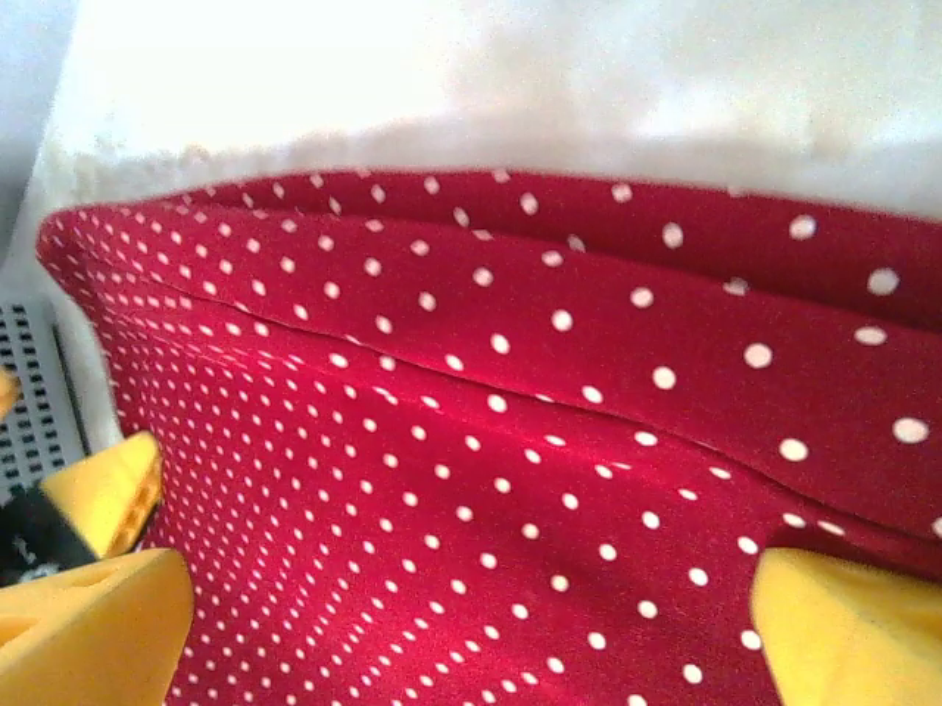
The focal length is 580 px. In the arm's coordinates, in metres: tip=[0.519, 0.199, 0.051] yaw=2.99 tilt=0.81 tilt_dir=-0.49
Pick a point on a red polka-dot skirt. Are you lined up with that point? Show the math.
Red polka-dot skirt: pixel (492, 427)
Spot straight below the gripper: (592, 508)
Error right in the picture ≈ -0.024 m
Error up in the picture ≈ 0.012 m
Picture right, in the arm's axes = (cos(yaw), sin(yaw)) = (cos(2.99), sin(2.99)) = (-0.989, 0.151)
Picture up, in the arm's axes = (-sin(yaw), cos(yaw)) = (-0.151, -0.989)
Move = error right * picture right + error up * picture up = -0.024 * (-0.989, 0.151) + 0.012 * (-0.151, -0.989) = (0.022, -0.015) m
Target = tip + move = (0.519, 0.199) + (0.022, -0.015) = (0.541, 0.184) m
Distance to move = sqrt(0.022^2 + (-0.015)^2) = 0.027 m
Lined up (within 0.02 m)? 0.027 >= 0.02, so no
